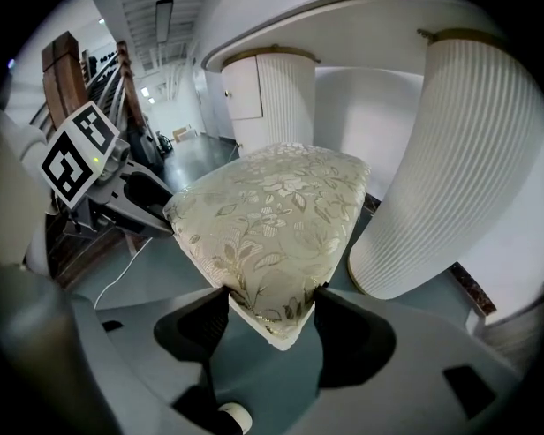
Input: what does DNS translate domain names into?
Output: IP addresses
Input: From this vantage point, how far off is the stool seen at column 273, row 219?
Output: 11.2 cm
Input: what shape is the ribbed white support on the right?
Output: It's roughly a cylinder, like a column.
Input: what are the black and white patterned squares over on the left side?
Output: They're printed fiducial markers, the kind used for visual tracking.
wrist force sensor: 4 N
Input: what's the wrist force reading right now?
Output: The wrist force sensor reads 4 N.
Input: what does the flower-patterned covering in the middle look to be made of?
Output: woven fabric
Input: Give the depth of the point at column 170, row 281 relative to the camera.
Output: 47.0 cm
